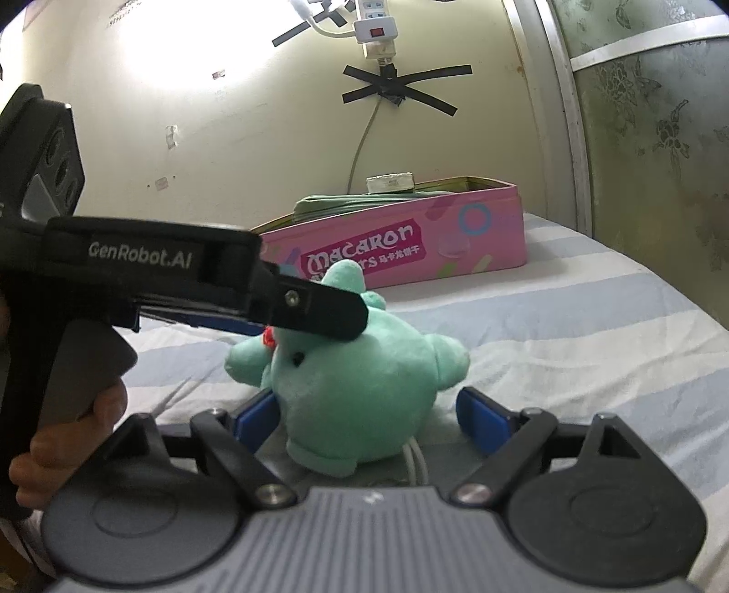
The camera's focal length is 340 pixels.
- the depth at the power strip at (375, 23)? No need to be exact. Don't use digits.
- three hundred eighty-eight millimetres
- Which of point (176, 448) and point (394, 132) is at the greater distance from the camera?
- point (394, 132)
- How far off is point (286, 406) from whoever took this picture? No need to be exact. Don't use digits.
- one hundred twenty-one millimetres
- How far does the power strip at (375, 23) sit from point (286, 406)? No need to be exact. Don't use digits.
- five hundred sixty-two millimetres
